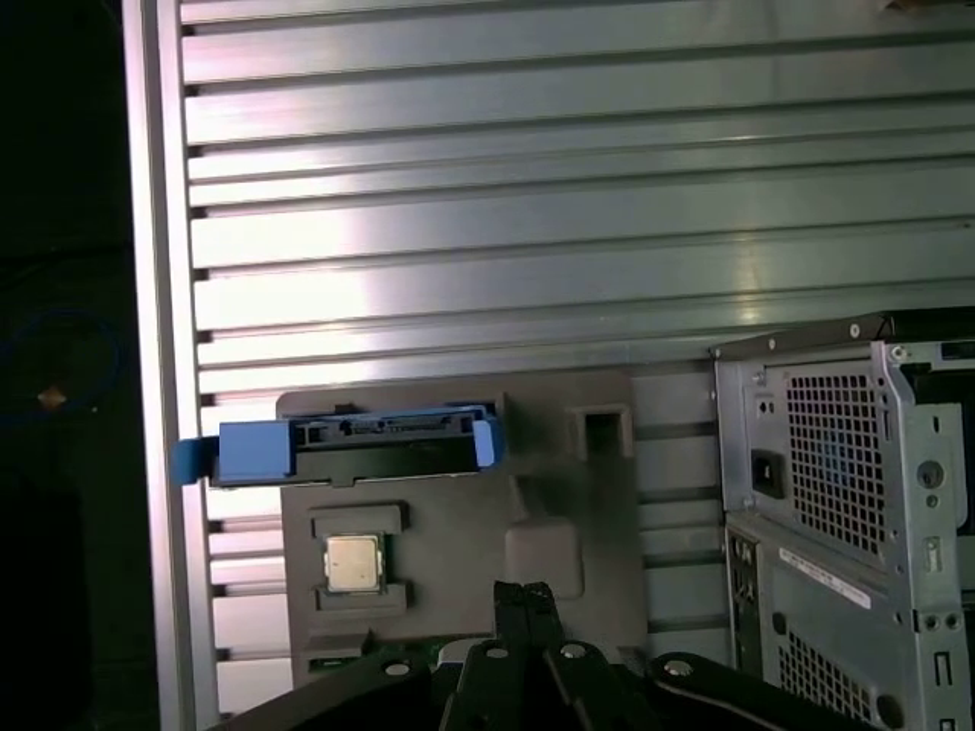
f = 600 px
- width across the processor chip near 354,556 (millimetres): 33
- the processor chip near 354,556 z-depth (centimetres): 35.3
